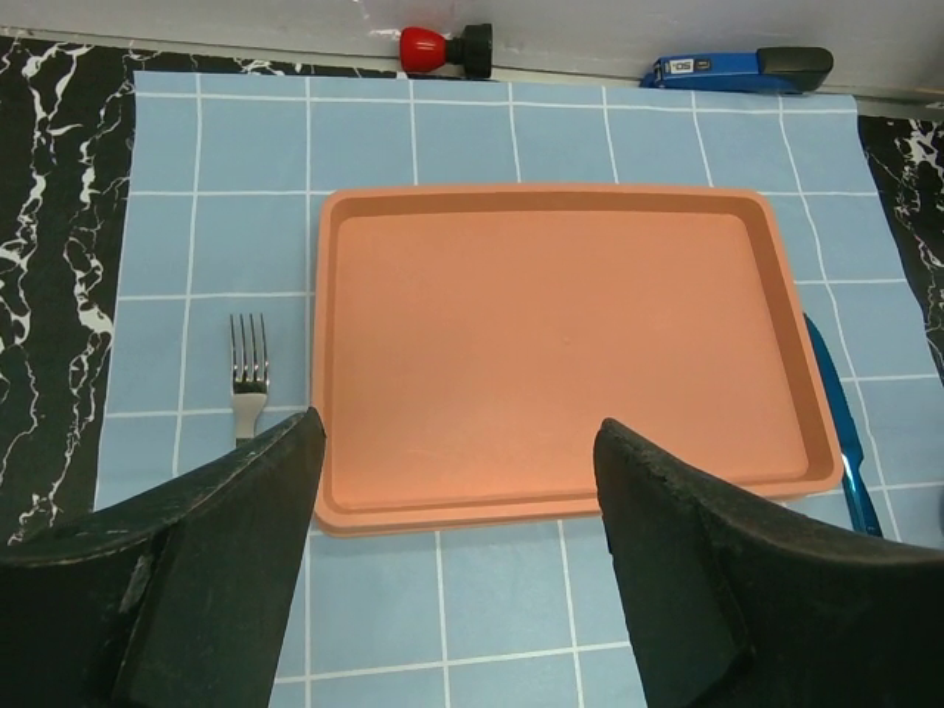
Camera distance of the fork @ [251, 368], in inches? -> Roughly 15.3 inches.
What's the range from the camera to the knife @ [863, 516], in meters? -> The camera is 0.402 meters from the knife @ [863, 516].
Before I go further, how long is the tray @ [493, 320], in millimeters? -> Maybe 336 millimeters.
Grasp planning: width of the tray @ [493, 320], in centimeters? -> 22.9 centimeters, roughly.
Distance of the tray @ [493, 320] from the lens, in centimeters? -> The depth is 40.3 centimeters.
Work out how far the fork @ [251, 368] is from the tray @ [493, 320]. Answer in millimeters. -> Just about 167 millimeters.
